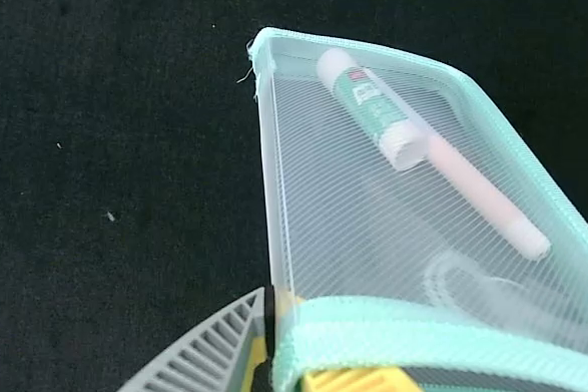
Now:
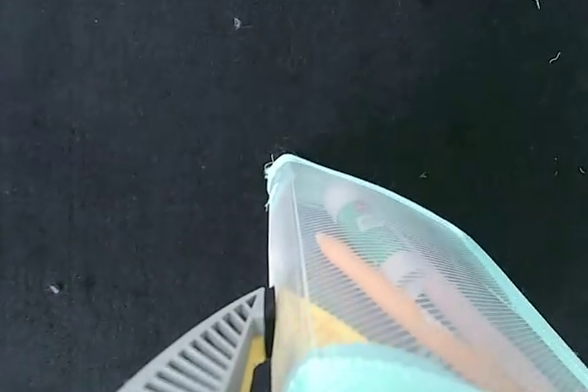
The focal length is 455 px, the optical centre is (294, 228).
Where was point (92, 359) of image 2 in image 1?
[129, 292]
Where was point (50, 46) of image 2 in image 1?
[160, 30]
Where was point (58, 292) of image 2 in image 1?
[114, 220]
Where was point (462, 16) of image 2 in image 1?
[449, 55]
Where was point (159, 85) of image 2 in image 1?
[234, 69]
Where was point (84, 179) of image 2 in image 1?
[161, 131]
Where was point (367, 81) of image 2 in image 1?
hidden
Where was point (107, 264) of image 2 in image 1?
[164, 203]
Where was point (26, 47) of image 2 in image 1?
[142, 28]
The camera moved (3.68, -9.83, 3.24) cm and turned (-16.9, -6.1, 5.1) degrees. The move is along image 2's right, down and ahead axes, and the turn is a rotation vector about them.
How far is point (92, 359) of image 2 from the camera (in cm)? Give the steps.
In image 1: (129, 292)
Lens distortion: small
With the camera's turn undone = (129, 292) rotated by (16.9, 6.1, -5.1) degrees = (183, 169)
Parallax in y = 169 - 359 = -190 px
Pixels from centre = 169 - 228 = -59 px
Depth = (focal length * move down - pixels from centre * move ahead) / parallax = (455 * (-9.83) - (-59) * 3.24) / (-190) = (-4472.65 - (-191.16)) / (-190) = -4281.49 / (-190) = 22.5 cm
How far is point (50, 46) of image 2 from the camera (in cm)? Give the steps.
In image 1: (160, 30)
Lens distortion: small
With the camera's turn undone = (160, 30) rotated by (16.9, 6.1, -5.1) degrees = (165, -135)
Parallax in y = -135 - 46 = -181 px
Pixels from centre = -135 - 228 = -363 px
Depth = (focal length * move down - pixels from centre * move ahead) / parallax = (455 * (-9.83) - (-363) * 3.24) / (-181) = (-4472.65 - (-1176.12)) / (-181) = -3296.53 / (-181) = 18.2 cm
